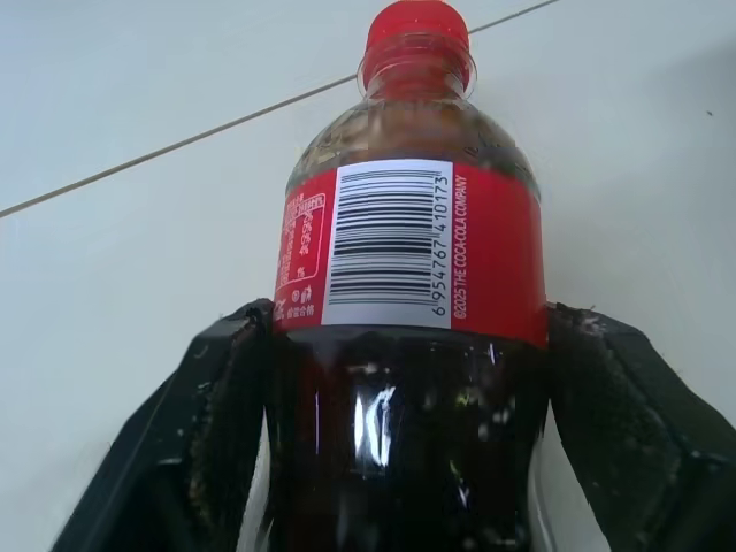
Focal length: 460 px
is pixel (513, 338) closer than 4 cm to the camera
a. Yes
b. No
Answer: b
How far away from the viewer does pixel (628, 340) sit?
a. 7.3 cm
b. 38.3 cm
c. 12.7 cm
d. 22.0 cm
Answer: a
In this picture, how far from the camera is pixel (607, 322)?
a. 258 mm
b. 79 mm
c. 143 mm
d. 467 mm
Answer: b
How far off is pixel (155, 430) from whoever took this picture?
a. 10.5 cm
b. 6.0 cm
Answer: b
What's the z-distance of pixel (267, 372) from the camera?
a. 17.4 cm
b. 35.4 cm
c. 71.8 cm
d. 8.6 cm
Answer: d
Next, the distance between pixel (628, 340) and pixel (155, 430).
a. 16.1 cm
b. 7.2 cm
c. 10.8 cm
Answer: b
